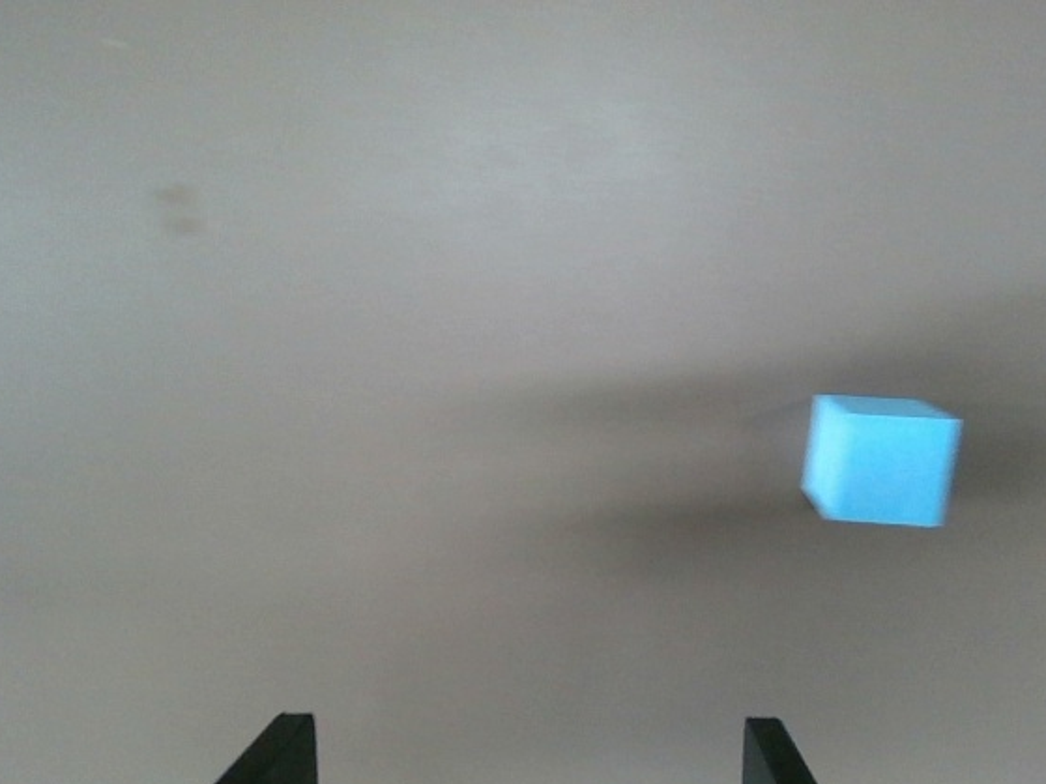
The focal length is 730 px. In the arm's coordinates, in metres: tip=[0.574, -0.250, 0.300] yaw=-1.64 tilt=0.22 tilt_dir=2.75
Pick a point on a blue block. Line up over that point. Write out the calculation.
Blue block: pixel (878, 453)
Going straight down, the gripper lands at: (594, 419)
Offset right in the picture ~ 0.147 m
Offset up in the picture ~ 0.000 m
Picture right, in the arm's axes = (cos(yaw), sin(yaw)) = (cos(-1.64), sin(-1.64)) = (-0.069, -0.998)
Picture up, in the arm's axes = (-sin(yaw), cos(yaw)) = (0.998, -0.069)
Move = offset right * picture right + offset up * picture up = 0.147 * (-0.069, -0.998) + 0.000 * (0.998, -0.069) = (-0.010, -0.147) m
Target = tip + move = (0.574, -0.250) + (-0.010, -0.147) = (0.564, -0.397) m
Length of the move = sqrt((-0.010)**2 + (-0.147)**2) = 0.147 m
Lined up before the move (within 0.02 m)? 0.147 >= 0.02, so no
